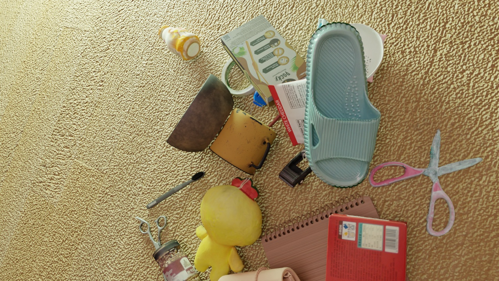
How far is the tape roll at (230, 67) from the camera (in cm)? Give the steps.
Opposite edges: (225, 64), (249, 95)
Physical span parallel to the image plane ≈ 8.3 cm
Apparent span = √((249 − 225)² + (95 − 64)²) = 39 px
Focal length ≈ 360 px
Depth = focal length × physical span ÷ apparent span = 360 × 8.3 ÷ 39 = 76.6 cm
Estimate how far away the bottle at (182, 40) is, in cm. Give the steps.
Opposite edges: (160, 28), (198, 54)
Physical span parallel to the image plane ≈ 10.7 cm
Apparent span = √((198 − 160)² + (54 − 28)²) = 46 px
Depth = focal length × physical span ÷ apparent span = 360 × 10.7 ÷ 46 = 83.7 cm
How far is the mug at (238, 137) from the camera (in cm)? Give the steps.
Opposite edges: (221, 129), (266, 157)
Physical span parallel to the image plane ≈ 9.9 cm
Apparent span = √((266 − 221)² + (157 − 129)²) = 53 px
Depth = focal length × physical span ÷ apparent span = 360 × 9.9 ÷ 53 = 67.2 cm
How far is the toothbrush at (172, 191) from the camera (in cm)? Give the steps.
Opposite edges: (146, 208), (204, 172)
Physical span parallel to the image plane ≈ 14.9 cm
Apparent span = √((204 − 146)² + (208 − 172)²) = 68 px
Depth = focal length × physical span ÷ apparent span = 360 × 14.9 ÷ 68 = 78.9 cm
